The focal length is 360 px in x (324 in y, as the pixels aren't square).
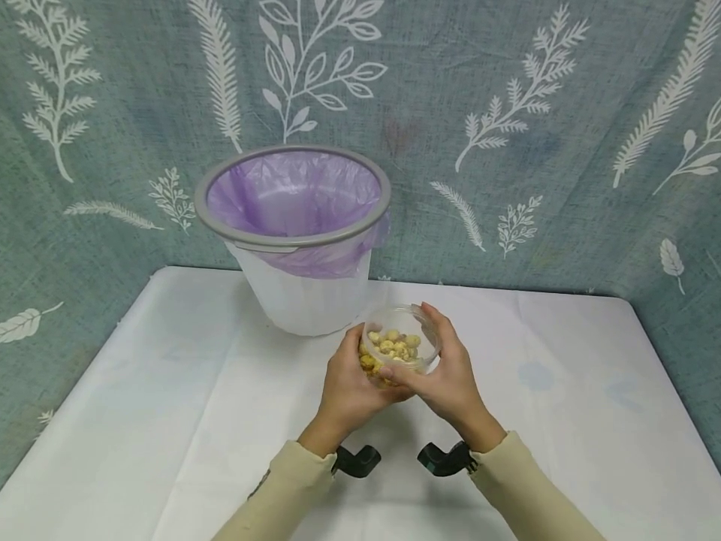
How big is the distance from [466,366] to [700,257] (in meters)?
0.493

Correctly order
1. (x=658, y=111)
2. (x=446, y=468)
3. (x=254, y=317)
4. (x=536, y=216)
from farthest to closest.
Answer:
(x=254, y=317), (x=536, y=216), (x=658, y=111), (x=446, y=468)

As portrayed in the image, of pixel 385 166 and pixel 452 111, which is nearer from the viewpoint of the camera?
pixel 452 111

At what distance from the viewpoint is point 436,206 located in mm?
666

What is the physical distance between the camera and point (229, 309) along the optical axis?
0.726 m

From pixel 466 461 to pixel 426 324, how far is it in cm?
17.9

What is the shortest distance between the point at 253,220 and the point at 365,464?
418 mm

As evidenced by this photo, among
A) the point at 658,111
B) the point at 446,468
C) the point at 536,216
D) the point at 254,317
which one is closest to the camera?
the point at 446,468

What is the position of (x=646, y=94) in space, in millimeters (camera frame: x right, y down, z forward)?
(403, -275, 478)

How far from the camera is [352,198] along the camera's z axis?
56.9cm

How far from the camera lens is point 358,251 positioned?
497mm

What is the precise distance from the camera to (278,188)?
22.78 inches

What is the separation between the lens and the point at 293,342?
66.1 cm

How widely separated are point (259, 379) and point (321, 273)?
26.1 cm

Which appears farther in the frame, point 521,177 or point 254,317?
point 254,317

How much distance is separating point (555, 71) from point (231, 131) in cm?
48.7

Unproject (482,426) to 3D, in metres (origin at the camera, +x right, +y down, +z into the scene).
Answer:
(0.132, 0.187, 0.383)

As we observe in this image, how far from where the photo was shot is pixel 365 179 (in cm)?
55.7

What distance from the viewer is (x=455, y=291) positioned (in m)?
0.769

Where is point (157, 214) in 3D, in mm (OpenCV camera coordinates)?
(-379, -117, 714)

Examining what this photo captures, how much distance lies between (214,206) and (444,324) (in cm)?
34.5

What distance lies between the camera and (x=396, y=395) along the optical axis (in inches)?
17.52
